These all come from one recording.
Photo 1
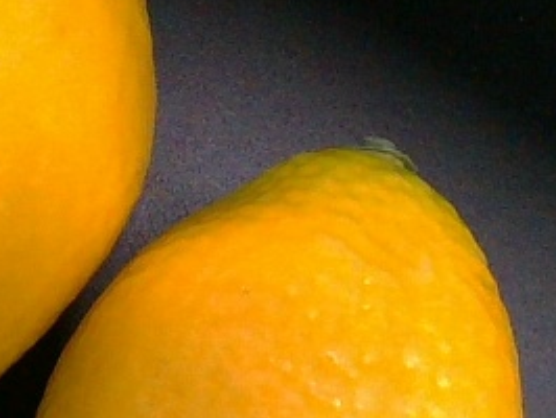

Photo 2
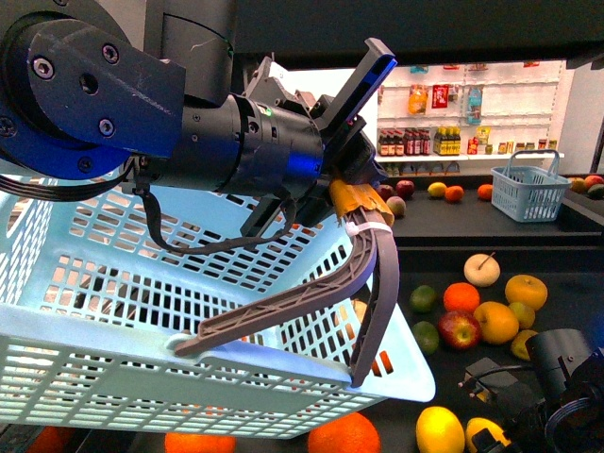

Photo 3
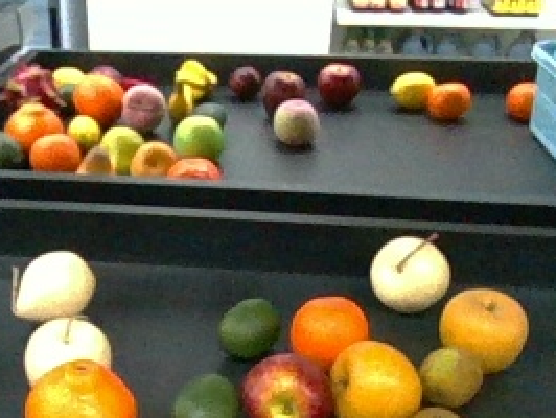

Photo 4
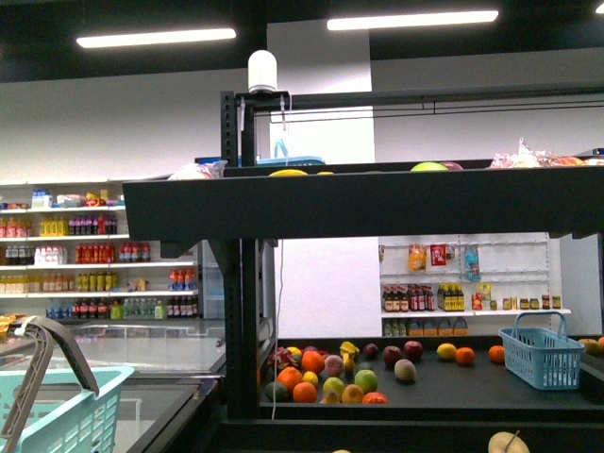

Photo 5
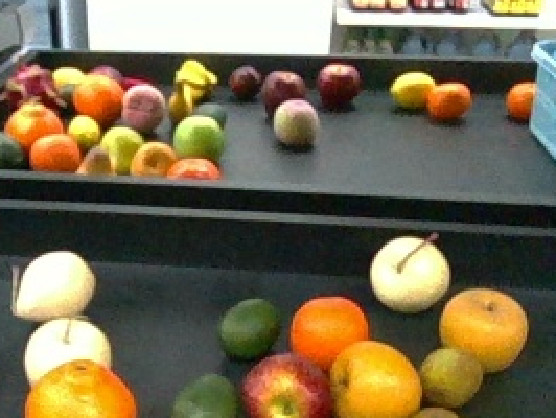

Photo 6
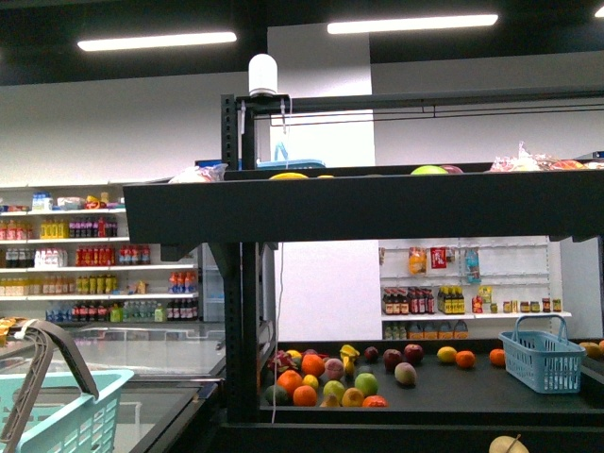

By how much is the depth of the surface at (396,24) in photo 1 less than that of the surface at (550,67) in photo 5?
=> 139.9 centimetres
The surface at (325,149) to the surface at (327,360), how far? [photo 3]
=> Around 73.7 centimetres
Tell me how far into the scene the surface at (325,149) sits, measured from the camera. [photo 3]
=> Around 151.5 centimetres
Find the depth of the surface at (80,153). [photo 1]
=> Around 7.2 centimetres
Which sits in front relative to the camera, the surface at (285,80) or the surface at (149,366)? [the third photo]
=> The surface at (149,366)
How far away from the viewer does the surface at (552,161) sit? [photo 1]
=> Around 14.8 centimetres
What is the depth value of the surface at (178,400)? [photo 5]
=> Around 74.3 centimetres
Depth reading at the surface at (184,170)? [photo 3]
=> Around 124.4 centimetres
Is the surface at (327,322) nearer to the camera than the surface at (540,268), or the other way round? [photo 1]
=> The surface at (327,322)
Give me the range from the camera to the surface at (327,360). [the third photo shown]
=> Around 82.3 centimetres
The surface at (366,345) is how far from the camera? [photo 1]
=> Around 7.2 centimetres
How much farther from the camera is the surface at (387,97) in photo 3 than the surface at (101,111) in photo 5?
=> 25.6 centimetres
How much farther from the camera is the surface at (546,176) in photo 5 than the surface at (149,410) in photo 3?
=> 66.1 centimetres
